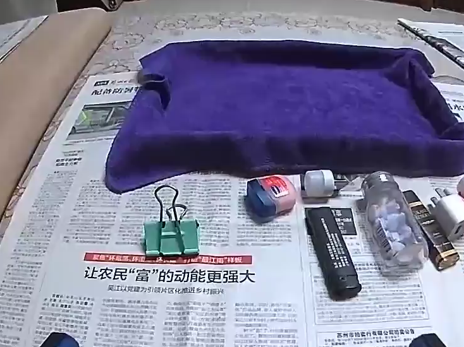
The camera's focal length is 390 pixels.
Of the two sideways gaps around the black lighter, is the gap to the left border the smaller one? Answer: No
If you stuck a marker halfway between the black lighter and the green binder clip, which side of the marker would the green binder clip be on, left or right? Answer: Left
